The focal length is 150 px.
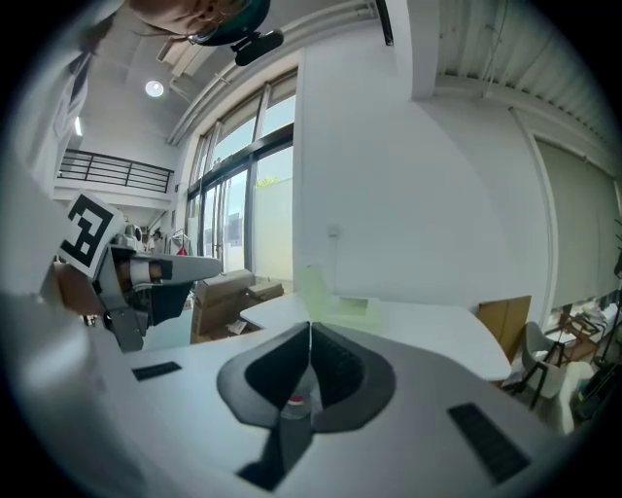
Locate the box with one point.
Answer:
(336, 296)

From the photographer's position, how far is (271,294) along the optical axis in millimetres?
1154

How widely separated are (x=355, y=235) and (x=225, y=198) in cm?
237.7

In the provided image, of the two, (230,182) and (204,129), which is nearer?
(230,182)

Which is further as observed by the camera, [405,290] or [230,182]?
[230,182]

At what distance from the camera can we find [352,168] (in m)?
1.05

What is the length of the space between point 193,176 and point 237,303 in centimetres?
422.9

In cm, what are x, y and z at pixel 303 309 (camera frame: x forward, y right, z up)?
(81.3, -5.3, -34.5)

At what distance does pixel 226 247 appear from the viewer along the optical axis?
7.396ft

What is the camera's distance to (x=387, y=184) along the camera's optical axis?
0.94 m

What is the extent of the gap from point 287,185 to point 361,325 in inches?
67.11

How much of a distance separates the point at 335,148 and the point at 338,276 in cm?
107.7

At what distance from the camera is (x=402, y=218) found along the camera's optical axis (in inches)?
35.26

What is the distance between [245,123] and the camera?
2.22 m

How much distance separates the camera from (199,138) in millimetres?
3186

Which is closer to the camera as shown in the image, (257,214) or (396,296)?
(396,296)

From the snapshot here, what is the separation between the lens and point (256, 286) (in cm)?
119.7

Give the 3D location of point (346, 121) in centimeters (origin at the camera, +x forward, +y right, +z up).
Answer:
(105.1, 30.2, 116.3)
